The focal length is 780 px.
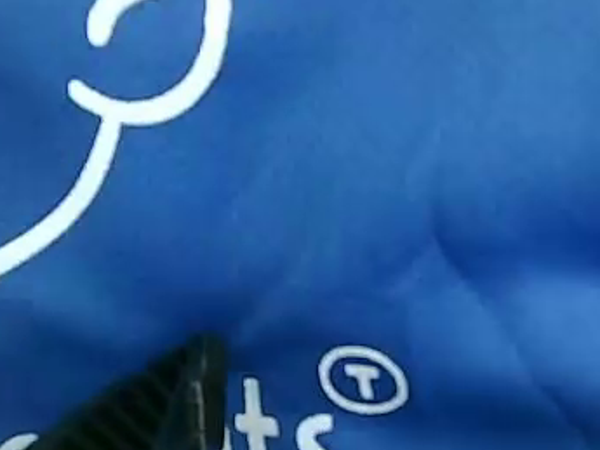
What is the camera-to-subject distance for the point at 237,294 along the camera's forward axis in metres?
0.124

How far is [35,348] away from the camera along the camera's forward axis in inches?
5.07

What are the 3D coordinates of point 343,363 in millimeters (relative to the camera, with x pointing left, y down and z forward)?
(-7, 22, 123)

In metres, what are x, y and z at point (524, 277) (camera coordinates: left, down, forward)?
(-0.033, 0.008, 0.116)

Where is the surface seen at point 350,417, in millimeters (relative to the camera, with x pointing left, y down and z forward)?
(-8, 31, 126)

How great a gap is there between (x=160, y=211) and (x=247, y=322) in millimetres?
22

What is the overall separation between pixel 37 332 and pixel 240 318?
0.113ft

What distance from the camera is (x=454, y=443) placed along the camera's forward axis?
124 millimetres

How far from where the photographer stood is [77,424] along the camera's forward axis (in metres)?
0.105

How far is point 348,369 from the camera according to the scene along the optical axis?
12.3 centimetres

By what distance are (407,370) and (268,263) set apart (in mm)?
27

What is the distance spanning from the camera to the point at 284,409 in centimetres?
12.7

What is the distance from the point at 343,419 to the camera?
0.126m

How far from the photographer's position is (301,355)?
0.124 metres

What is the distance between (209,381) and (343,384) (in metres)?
0.021

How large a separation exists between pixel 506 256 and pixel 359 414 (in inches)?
1.36

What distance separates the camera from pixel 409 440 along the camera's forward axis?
0.409 ft
